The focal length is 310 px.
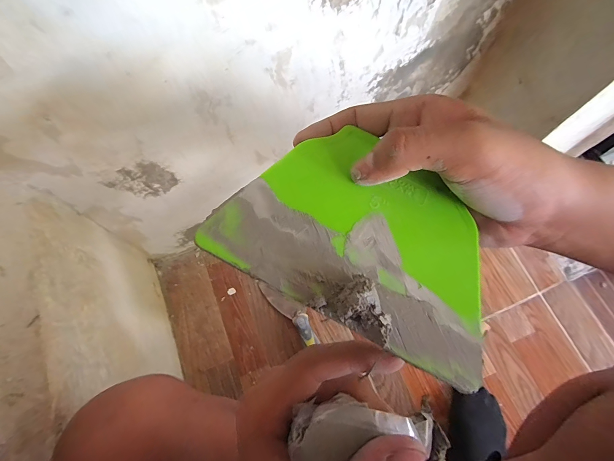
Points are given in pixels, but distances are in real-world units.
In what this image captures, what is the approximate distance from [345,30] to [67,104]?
0.895 ft

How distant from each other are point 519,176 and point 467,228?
34mm

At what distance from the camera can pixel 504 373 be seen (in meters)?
0.597

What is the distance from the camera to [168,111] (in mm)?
325

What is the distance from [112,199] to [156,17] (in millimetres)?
263

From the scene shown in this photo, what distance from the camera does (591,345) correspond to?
0.620 m

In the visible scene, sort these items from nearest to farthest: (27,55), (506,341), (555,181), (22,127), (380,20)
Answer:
(555,181), (27,55), (22,127), (380,20), (506,341)

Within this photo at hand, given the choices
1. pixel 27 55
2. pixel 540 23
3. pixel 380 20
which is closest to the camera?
pixel 27 55

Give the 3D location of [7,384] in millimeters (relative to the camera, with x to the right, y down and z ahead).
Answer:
(-259, 133, 267)

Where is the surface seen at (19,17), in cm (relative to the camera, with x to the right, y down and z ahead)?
(-19.6, -14.5, 21.1)

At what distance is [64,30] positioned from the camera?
22.7 centimetres

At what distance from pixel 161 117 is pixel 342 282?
297 millimetres

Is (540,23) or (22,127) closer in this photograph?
(22,127)

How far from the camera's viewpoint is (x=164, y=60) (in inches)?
10.83

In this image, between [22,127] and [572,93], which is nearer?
[22,127]

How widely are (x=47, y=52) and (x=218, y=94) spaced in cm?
14.0

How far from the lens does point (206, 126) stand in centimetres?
36.3

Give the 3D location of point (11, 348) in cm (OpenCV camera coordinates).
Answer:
(-26.9, 10.7, 28.1)

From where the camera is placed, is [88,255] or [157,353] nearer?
[88,255]

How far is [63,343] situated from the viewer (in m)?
0.306

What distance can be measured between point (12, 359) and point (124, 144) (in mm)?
230

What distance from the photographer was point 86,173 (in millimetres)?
356

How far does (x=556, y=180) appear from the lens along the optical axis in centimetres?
14.1
